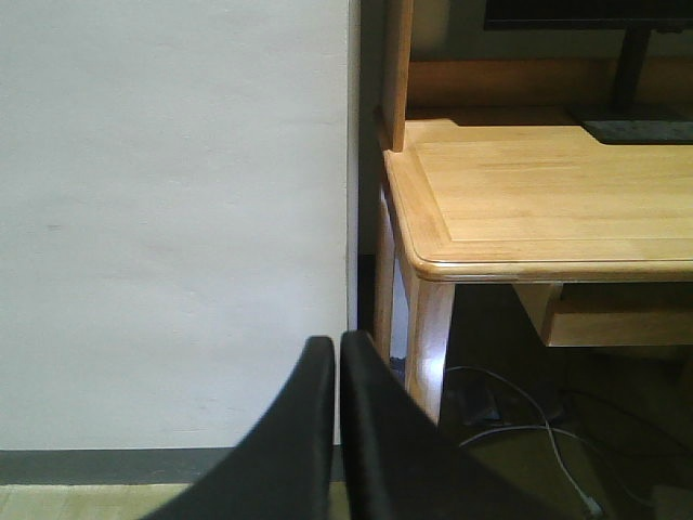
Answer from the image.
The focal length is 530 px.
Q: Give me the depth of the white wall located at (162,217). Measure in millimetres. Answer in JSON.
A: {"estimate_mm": 808}
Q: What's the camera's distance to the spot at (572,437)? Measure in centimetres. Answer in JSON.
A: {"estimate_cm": 123.1}
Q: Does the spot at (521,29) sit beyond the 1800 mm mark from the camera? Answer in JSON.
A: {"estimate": false}
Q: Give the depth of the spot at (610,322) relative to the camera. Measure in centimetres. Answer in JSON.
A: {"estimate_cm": 55.5}
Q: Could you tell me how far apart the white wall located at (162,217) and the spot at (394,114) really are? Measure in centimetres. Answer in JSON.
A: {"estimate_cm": 37.4}
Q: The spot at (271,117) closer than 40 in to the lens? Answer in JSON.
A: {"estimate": true}
